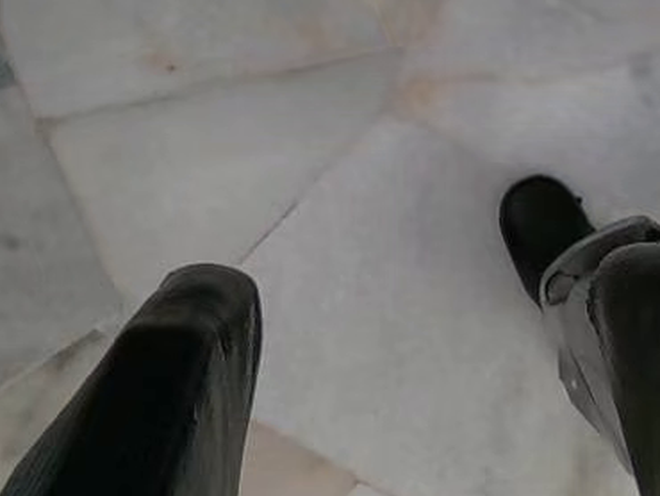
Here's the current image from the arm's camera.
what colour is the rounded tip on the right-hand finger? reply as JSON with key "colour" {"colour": "black"}
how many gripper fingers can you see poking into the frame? two fingers
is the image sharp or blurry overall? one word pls Blurry
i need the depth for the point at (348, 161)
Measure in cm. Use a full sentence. The distance from the camera to the point at (348, 161) comes out to 62.9 cm.
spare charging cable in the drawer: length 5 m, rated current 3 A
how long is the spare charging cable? The spare charging cable is 5 m long.
